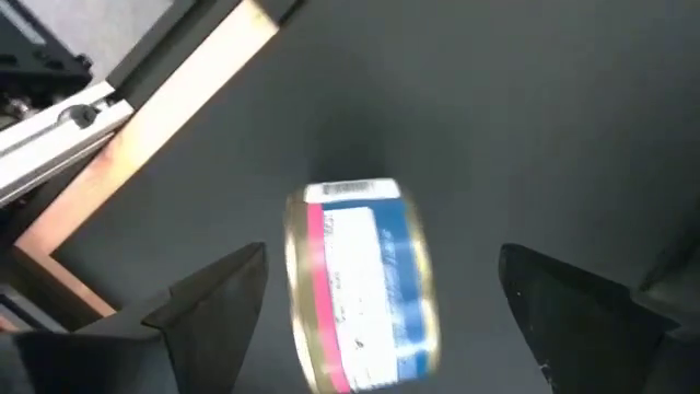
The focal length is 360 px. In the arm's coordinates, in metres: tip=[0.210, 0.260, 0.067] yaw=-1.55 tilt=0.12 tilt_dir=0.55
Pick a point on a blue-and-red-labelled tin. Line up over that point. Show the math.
Blue-and-red-labelled tin: at (365, 324)
Going straight down, the gripper lands at: (385, 257)
Gap right in the image ≈ -0.005 m
Gap up in the image ≈ -0.018 m
Image right, in the arm's axes = (cos(yaw), sin(yaw)) = (cos(-1.55), sin(-1.55)) = (0.021, -1.000)
Image up, in the arm's axes = (-sin(yaw), cos(yaw)) = (1.000, 0.021)
Move = gap right * image right + gap up * image up = -0.005 * (0.021, -1.000) + (-0.018) * (1.000, 0.021) = (-0.018, 0.005) m
Goal = tip + move = (0.210, 0.260) + (-0.018, 0.005) = (0.192, 0.265) m
Length of the move = sqrt((-0.018)^2 + 0.005^2) = 0.019 m
Lined up already (within 0.02 m)? 0.019 < 0.02, so yes
